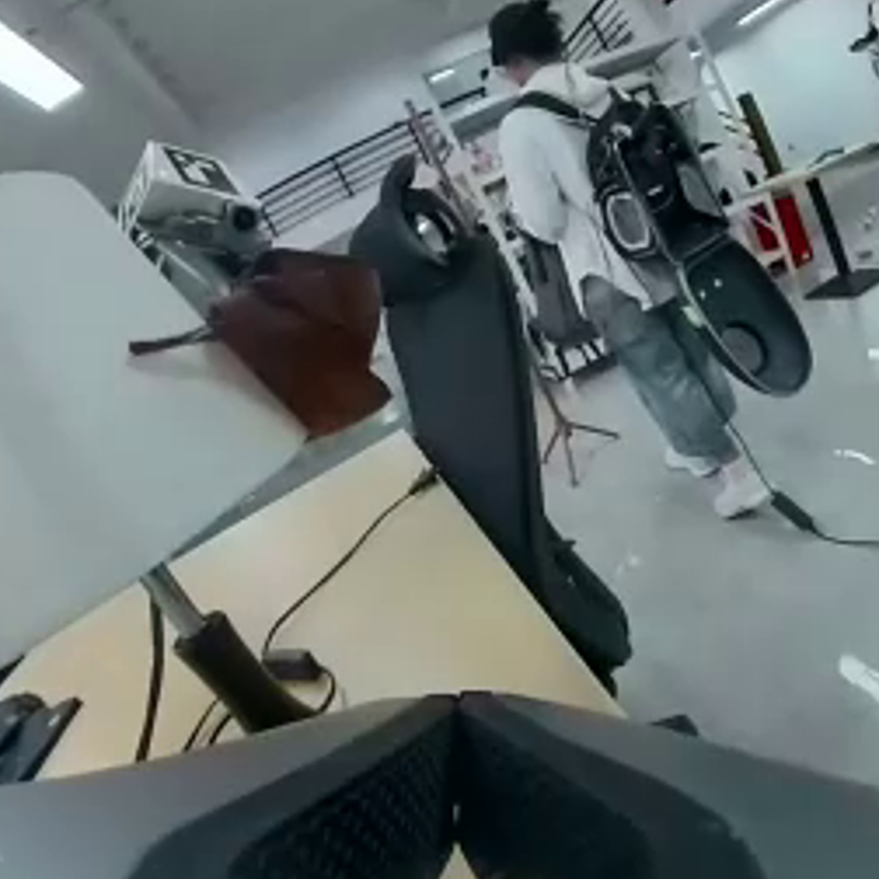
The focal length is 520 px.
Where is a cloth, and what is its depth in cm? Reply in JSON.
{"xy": [305, 333], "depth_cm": 23.0}
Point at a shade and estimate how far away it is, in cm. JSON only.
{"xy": [15, 416], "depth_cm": 14.7}
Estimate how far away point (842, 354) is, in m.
2.031
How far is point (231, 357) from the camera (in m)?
0.218
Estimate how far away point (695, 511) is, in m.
1.655
